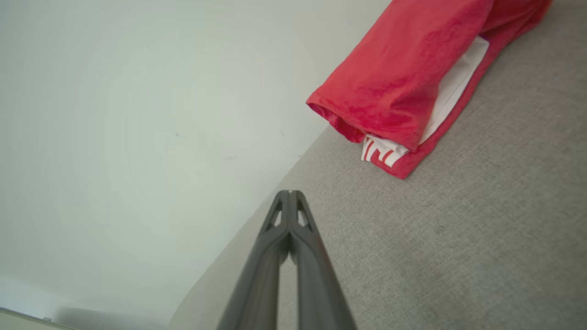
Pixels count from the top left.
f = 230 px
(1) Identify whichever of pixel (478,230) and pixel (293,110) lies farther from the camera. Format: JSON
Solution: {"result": "pixel (293,110)"}
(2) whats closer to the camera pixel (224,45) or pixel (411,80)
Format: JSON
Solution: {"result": "pixel (411,80)"}
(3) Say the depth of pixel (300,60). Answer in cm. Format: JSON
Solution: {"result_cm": 43.7}
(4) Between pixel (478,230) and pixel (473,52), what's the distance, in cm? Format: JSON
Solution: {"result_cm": 12.6}
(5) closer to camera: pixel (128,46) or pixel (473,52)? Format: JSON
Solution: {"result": "pixel (473,52)"}
